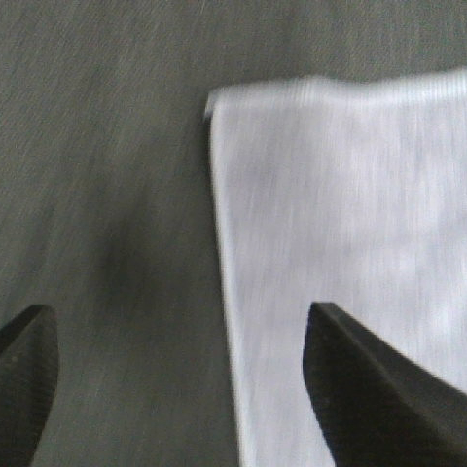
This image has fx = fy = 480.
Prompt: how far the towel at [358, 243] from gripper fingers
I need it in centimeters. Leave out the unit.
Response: 11.6

